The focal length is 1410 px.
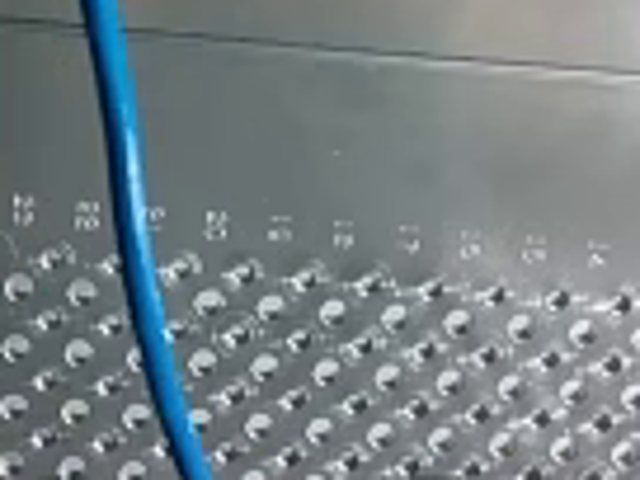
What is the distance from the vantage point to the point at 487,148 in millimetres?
442

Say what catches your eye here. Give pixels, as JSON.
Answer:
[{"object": "blue cable", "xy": [110, 124]}]

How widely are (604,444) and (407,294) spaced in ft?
0.275

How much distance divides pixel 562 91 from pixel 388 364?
0.100 meters

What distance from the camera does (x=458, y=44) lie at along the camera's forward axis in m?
0.435

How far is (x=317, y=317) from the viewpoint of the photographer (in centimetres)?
45.0

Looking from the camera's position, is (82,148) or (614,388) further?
(614,388)

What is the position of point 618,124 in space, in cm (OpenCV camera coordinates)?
(9.0, -3.4, 44.3)

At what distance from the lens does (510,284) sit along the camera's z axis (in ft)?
1.483

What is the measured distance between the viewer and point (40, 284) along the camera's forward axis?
0.441 metres

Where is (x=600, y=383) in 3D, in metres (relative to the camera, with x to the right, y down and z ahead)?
(0.090, 0.047, 0.461)

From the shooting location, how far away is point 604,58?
439mm

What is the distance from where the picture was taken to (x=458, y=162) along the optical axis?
442 mm

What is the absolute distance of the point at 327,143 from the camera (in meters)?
0.438

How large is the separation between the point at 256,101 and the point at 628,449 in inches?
6.60

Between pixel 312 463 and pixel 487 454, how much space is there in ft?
0.187
